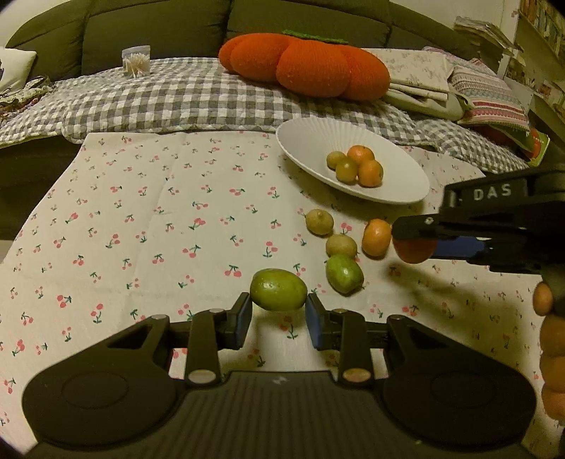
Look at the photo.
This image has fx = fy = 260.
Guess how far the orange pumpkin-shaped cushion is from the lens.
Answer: Around 355 mm.
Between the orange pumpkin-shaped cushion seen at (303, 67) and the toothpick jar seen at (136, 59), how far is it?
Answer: I'd say 388 mm.
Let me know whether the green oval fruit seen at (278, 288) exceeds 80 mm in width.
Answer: no
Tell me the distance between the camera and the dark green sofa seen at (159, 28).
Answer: About 605 mm from the camera.
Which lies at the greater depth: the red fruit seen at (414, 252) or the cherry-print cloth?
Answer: That would be the cherry-print cloth.
